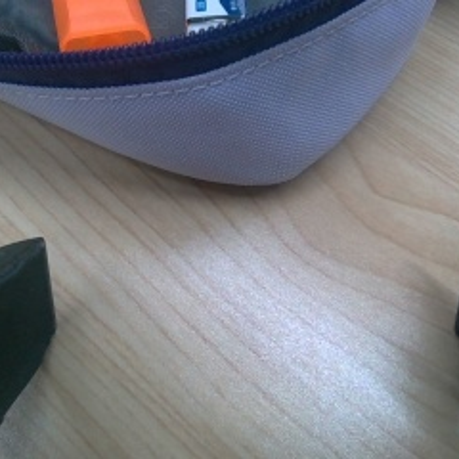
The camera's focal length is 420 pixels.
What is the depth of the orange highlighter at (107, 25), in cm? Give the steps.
Actual size ~ 2.4 cm
Edge pixels: (56, 25), (146, 25)
Apparent size = 146 - 56 = 90 px
Distance = focal length * actual size / apparent size = 420 * 2.4 / 90 = 11.2 cm
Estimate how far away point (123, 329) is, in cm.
9.6
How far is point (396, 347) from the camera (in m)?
0.094
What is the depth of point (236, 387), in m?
0.090
